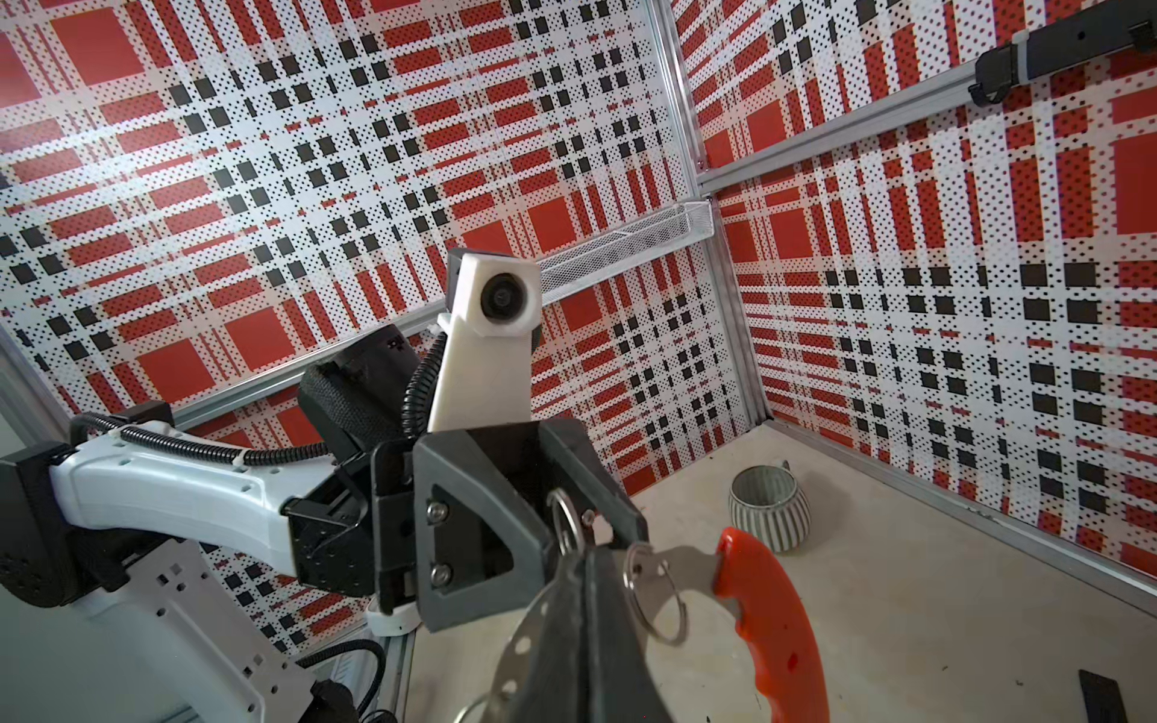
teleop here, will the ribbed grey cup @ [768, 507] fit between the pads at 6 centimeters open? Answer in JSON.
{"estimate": false}

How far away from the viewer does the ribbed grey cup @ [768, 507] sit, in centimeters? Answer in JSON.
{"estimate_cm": 50.6}

